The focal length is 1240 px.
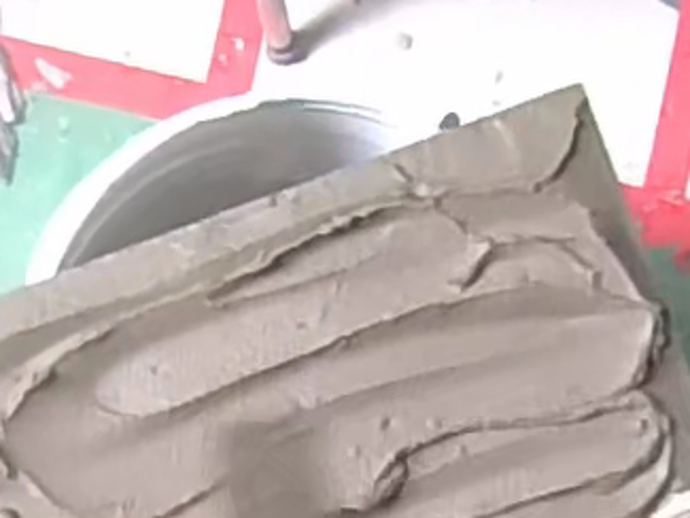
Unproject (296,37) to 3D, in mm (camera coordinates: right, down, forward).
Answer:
(-42, -185, 1045)

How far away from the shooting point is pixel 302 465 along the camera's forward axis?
24.17 inches

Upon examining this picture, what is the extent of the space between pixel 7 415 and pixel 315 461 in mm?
155

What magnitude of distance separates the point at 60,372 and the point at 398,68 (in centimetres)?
54.8

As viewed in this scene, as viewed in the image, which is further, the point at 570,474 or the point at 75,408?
the point at 570,474

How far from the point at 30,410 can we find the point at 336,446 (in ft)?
0.511

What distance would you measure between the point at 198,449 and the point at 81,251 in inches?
5.07

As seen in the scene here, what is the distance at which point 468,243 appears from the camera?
658 millimetres

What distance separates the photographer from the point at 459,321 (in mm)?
653

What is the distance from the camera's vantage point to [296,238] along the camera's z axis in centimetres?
63.5

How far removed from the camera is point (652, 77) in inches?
43.88

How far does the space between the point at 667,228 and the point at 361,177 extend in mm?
531

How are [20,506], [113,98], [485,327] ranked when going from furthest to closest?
[113,98]
[485,327]
[20,506]

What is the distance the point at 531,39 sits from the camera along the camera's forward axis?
1104 millimetres

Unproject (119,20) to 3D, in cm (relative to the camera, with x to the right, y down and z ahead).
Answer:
(-18.9, -20.0, 103.5)

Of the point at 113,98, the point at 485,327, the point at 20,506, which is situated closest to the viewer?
the point at 20,506

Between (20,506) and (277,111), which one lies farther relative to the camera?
(277,111)

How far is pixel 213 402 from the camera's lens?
622 millimetres

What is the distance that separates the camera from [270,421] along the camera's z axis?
62.6 centimetres

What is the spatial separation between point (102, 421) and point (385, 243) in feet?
0.566

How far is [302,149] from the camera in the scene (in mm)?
812

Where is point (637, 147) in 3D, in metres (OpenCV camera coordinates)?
(0.252, -0.096, 1.115)
